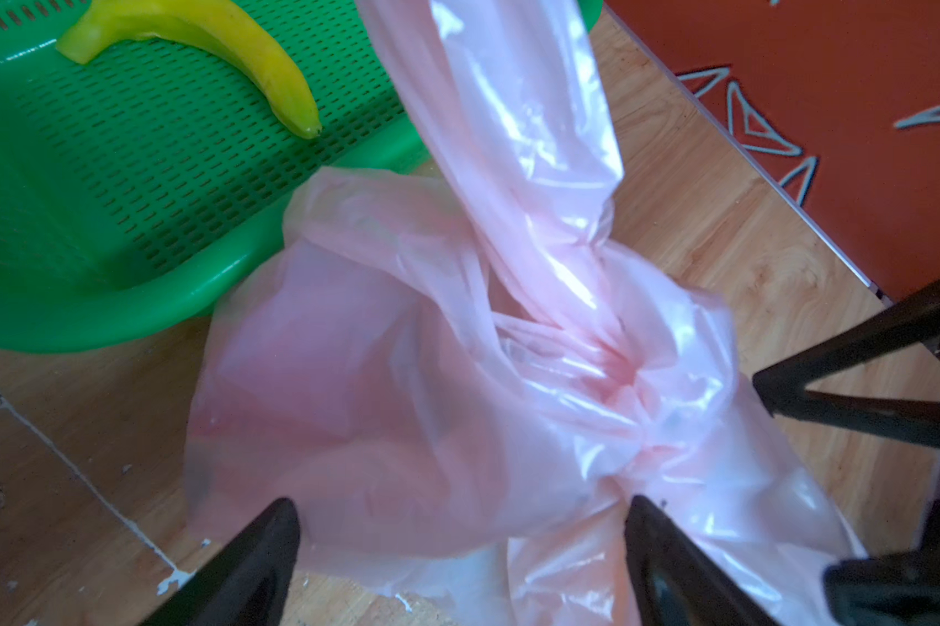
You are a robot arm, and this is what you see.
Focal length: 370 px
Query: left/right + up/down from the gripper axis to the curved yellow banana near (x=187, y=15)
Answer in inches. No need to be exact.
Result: 7 to the left / 5 up
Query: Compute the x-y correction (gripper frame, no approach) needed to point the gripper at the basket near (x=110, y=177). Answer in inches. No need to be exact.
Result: 8 to the left / 2 up
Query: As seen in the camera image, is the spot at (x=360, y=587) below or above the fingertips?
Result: below
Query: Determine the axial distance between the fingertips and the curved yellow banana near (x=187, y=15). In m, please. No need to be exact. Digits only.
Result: 0.22
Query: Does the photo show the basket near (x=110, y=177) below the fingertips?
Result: no
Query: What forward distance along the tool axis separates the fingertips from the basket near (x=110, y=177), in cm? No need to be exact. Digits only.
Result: 17
